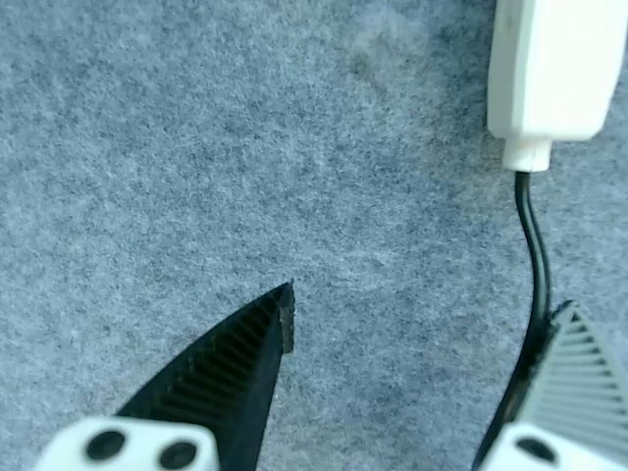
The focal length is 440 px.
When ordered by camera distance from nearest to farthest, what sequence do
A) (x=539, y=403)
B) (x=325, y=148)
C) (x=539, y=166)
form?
(x=539, y=403) < (x=539, y=166) < (x=325, y=148)

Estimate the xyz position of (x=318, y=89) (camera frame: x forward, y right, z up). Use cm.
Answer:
(13.1, 0.1, 4.3)

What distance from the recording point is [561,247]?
0.130 metres

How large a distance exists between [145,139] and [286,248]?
58 millimetres

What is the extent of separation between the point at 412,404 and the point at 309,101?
108 millimetres

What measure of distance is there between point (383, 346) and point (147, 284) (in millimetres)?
88

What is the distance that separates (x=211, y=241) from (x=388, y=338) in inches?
2.71

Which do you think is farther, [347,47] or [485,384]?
[485,384]

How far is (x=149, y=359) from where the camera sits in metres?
0.173

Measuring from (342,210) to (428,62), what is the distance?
4.9 cm

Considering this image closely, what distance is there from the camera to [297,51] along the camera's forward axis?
129mm

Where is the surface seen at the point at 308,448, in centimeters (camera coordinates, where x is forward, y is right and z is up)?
(17.1, -0.2, -8.2)

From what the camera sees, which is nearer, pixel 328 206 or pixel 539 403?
pixel 539 403

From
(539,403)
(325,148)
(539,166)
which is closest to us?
(539,403)

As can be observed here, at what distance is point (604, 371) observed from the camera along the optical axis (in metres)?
0.088

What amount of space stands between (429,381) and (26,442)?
7.13 inches

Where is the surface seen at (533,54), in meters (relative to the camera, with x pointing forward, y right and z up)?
(0.091, 0.045, 0.037)

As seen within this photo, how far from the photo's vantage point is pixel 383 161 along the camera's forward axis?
0.438 feet

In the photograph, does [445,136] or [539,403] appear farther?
[445,136]

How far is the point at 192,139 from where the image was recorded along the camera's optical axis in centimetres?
14.3

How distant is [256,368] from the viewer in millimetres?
99

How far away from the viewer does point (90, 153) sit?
15.2 cm

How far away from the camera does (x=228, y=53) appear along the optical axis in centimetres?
13.3
